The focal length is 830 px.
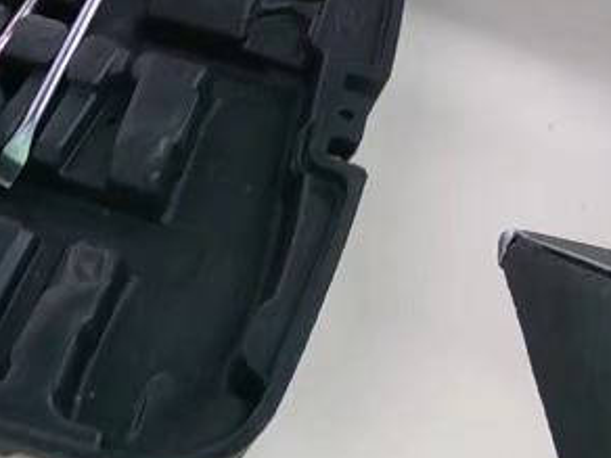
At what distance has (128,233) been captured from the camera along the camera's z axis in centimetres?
23.9

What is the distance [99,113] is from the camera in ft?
0.841

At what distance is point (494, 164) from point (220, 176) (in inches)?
3.91

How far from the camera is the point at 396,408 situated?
0.786ft

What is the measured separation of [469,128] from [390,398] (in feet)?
0.365

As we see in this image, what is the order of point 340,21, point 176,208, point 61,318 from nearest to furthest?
point 61,318
point 176,208
point 340,21

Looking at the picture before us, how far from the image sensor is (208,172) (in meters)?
0.257

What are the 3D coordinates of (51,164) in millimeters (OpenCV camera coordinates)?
(-77, -20, 240)

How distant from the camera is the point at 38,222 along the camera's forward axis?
0.234 meters

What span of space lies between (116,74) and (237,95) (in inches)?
1.63

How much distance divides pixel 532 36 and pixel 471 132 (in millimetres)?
62

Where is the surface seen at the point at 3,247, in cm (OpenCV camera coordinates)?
(-8.5, 0.5, 22.2)

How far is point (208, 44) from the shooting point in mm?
284

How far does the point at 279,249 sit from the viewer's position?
0.793 ft

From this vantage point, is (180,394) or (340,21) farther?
(340,21)

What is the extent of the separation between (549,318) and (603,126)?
236 millimetres

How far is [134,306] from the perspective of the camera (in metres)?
0.226

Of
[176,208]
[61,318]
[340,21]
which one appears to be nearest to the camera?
[61,318]

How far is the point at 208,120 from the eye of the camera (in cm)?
26.8

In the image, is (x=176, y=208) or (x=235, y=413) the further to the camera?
(x=176, y=208)

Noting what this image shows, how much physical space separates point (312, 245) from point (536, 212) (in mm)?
91

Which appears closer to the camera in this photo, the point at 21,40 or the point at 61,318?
the point at 61,318

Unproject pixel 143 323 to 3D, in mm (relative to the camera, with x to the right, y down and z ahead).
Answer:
(-45, 26, 224)
